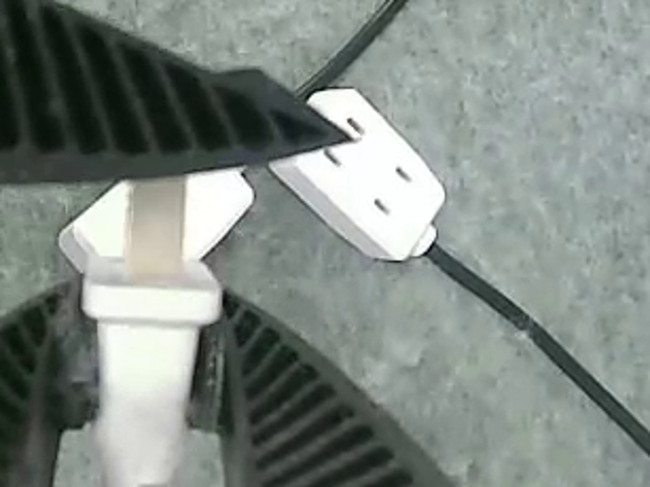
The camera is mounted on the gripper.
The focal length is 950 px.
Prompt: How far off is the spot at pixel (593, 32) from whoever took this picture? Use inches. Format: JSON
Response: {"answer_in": 13.4}

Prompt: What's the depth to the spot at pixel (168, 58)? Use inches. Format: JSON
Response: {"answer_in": 3.5}

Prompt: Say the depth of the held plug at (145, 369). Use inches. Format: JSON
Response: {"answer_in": 4.7}

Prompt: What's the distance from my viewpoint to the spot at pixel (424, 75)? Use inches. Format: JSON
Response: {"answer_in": 12.2}

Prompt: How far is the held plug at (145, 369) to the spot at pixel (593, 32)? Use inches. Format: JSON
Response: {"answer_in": 10.4}

